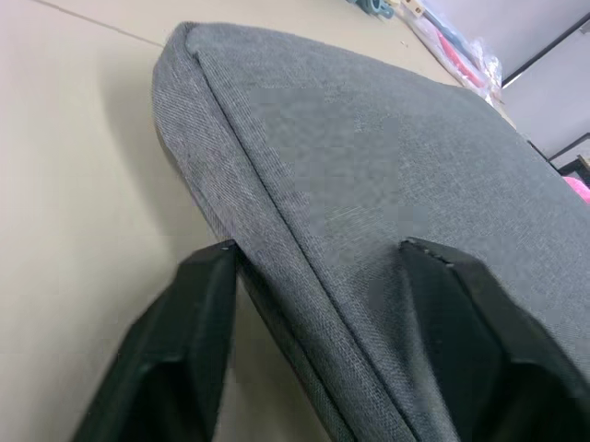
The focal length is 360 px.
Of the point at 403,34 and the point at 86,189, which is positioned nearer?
the point at 86,189

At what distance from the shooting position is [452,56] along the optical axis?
1.875 feet

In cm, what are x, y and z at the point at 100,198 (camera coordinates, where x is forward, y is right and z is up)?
(10.3, -5.5, 0.6)

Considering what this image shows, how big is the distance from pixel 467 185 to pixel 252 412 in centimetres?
10.6

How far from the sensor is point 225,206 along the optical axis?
92 millimetres

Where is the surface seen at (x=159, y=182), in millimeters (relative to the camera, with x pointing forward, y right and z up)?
(117, -43, 12)

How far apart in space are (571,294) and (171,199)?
5.81 inches

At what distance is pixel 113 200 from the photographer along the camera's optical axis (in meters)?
0.105

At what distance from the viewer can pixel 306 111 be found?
0.106 m

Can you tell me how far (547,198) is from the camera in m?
0.173

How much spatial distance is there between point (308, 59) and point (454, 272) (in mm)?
87

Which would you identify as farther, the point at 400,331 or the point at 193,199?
the point at 193,199

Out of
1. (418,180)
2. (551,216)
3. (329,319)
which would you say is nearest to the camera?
(329,319)

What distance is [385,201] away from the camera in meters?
0.106

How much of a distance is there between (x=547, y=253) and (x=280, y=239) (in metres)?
0.117

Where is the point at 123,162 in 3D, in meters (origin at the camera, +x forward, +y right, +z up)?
(0.114, -0.053, 0.018)

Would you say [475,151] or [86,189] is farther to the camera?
[475,151]

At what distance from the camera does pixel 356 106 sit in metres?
0.123

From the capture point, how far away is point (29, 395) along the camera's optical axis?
7.2 centimetres

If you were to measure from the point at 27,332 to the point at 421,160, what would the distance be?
12.2cm

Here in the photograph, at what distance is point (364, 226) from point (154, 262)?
59 mm

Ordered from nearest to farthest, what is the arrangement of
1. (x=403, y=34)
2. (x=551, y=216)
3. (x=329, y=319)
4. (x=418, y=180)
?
(x=329, y=319)
(x=418, y=180)
(x=551, y=216)
(x=403, y=34)

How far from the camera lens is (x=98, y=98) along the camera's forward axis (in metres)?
0.123
